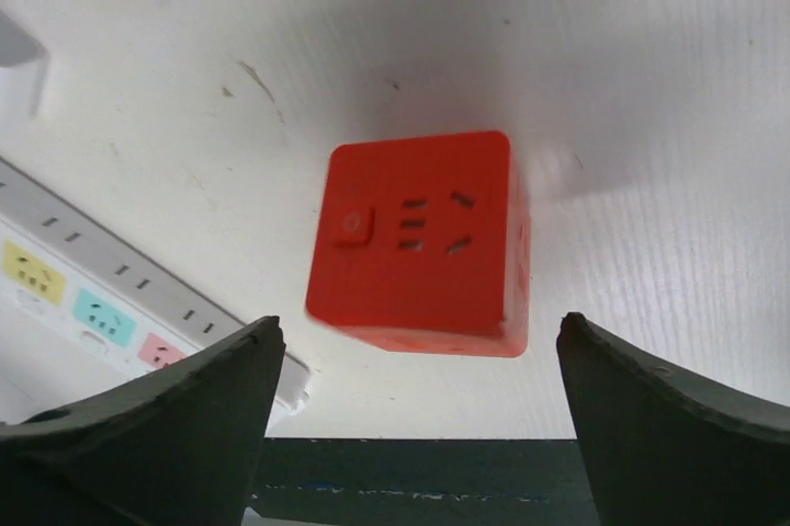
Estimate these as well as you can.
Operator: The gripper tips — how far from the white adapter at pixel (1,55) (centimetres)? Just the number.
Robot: 20.0
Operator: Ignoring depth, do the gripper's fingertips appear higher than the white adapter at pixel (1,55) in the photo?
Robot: no
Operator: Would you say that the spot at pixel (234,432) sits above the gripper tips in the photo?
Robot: no
